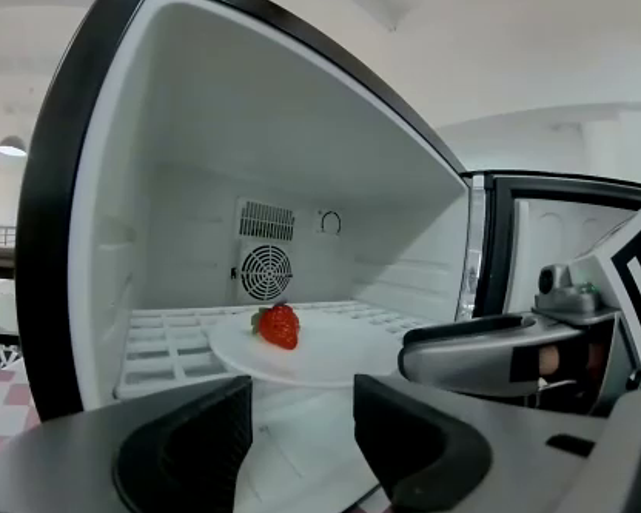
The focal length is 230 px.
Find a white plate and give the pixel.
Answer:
(344, 344)

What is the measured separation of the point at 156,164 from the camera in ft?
0.737

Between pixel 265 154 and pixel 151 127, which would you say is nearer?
pixel 151 127

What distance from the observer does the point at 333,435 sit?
1.036 ft

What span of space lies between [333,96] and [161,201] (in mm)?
220

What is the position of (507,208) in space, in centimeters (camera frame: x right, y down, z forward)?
(23.8, -6.2, 25.3)

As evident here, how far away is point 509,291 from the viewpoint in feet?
0.808

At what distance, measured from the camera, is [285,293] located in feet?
1.162

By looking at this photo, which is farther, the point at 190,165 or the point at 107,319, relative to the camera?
the point at 190,165

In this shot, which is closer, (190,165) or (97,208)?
(97,208)

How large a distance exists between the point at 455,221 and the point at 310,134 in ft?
0.758

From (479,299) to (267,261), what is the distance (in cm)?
29.3

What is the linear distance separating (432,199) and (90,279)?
36.6 cm

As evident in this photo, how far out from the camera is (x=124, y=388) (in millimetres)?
86

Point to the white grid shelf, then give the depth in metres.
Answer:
(171, 347), 0.145 metres

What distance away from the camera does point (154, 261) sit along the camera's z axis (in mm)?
236

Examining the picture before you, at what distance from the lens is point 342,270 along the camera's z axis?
437 mm

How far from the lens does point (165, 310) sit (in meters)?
0.223

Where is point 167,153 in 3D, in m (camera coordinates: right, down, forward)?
(-0.166, -0.116, 0.214)
